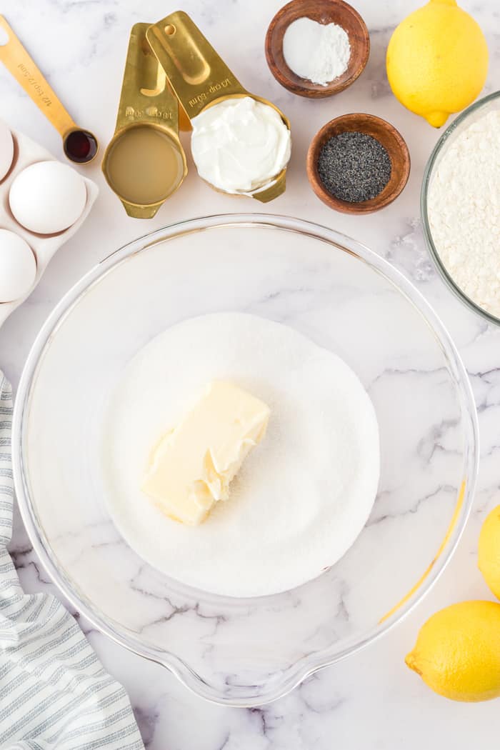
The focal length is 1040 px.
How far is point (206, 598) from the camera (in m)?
0.616
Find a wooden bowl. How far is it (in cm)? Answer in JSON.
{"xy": [380, 136], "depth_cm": 60.1}
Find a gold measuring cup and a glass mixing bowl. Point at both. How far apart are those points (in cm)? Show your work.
Gold measuring cup: at (144, 134), depth ≈ 60.6 cm
Glass mixing bowl: at (336, 323), depth ≈ 62.2 cm
Difference in the image plane ≈ 15.7 cm
Depth difference = 62.2 - 60.6 = 1.6 cm
Total distance = √(difference in the image plane² + depth difference²) = √(15.7² + 1.6²) = 15.8 cm
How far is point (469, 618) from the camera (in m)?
0.579
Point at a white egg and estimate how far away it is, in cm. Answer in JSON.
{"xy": [47, 197], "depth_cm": 59.2}
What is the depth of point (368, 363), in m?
0.620
